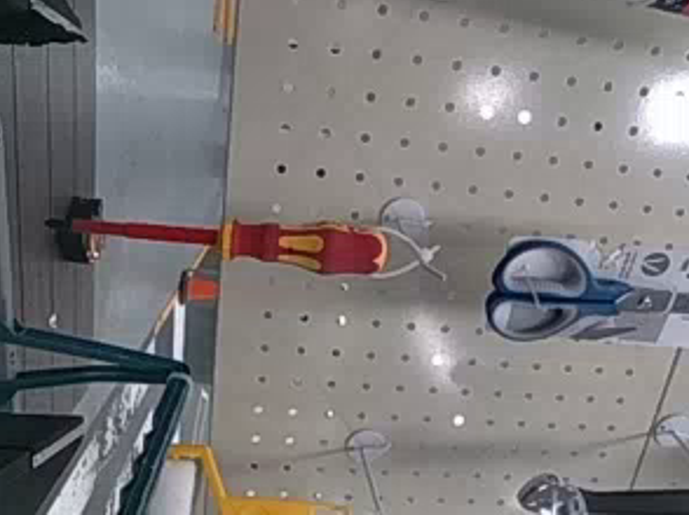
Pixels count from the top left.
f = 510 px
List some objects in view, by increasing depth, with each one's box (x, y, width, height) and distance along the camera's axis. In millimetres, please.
1. red screwdriver: [47, 218, 342, 58]; 300 mm
2. metal pegboard hook: [373, 199, 75, 82]; 387 mm
3. metal pegboard hook: [344, 428, 47, 87]; 445 mm

